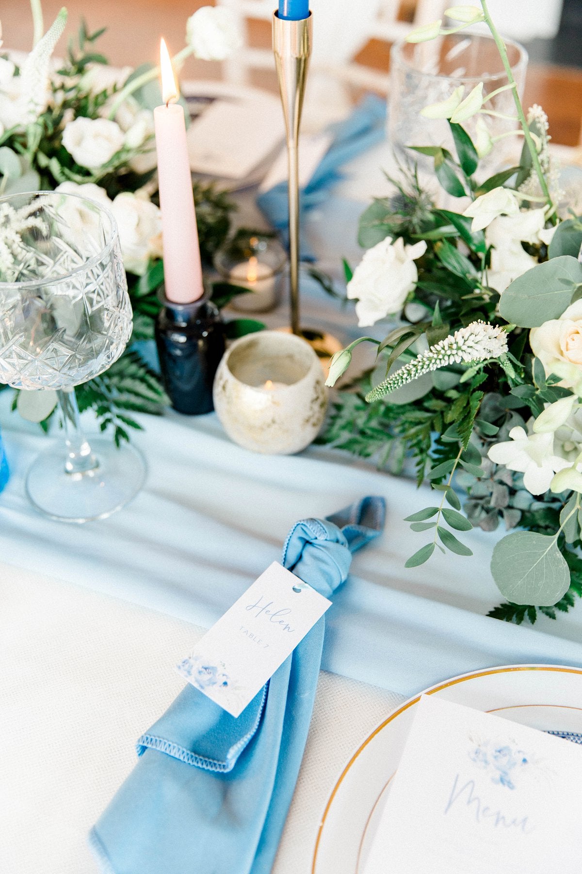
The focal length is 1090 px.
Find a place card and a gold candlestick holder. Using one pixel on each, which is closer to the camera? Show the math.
Place card: at (254, 638), depth ≈ 59.3 cm
Gold candlestick holder: at (291, 112), depth ≈ 67.0 cm
Comparison: 59.3 < 67.0
Answer: place card
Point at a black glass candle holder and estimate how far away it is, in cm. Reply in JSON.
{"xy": [189, 352], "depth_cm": 70.9}
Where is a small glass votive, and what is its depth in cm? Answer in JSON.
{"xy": [270, 393], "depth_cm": 67.3}
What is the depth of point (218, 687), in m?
0.57
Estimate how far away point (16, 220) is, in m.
0.64
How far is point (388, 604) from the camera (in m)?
0.63
